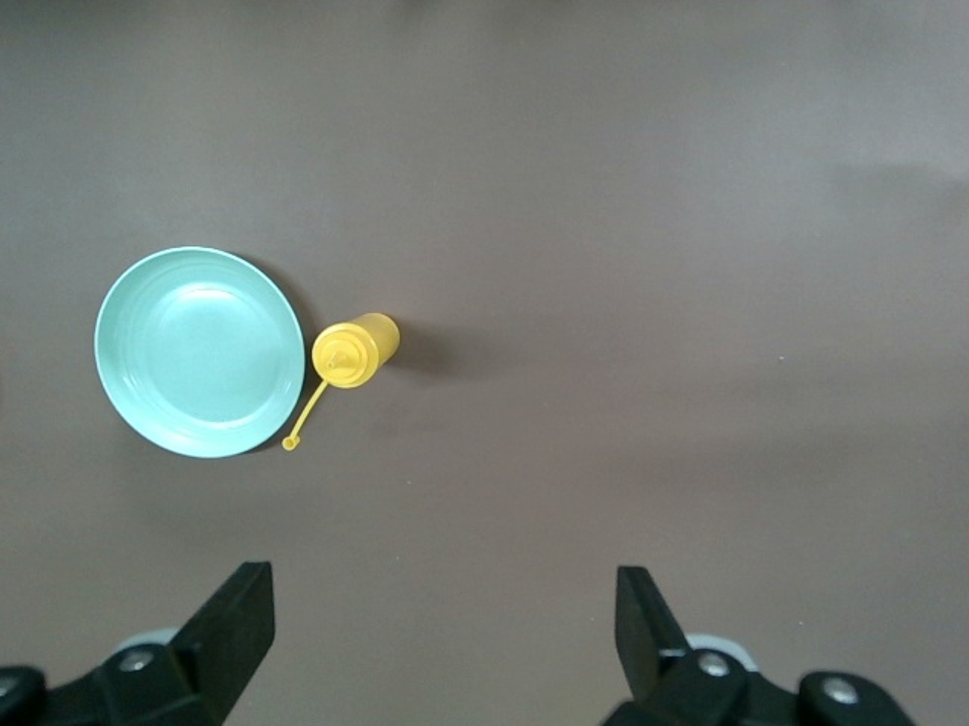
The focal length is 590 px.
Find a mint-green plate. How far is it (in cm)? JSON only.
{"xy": [200, 356], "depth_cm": 56.3}
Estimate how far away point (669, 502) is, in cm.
58.5
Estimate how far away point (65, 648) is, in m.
0.626
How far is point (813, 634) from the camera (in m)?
0.606
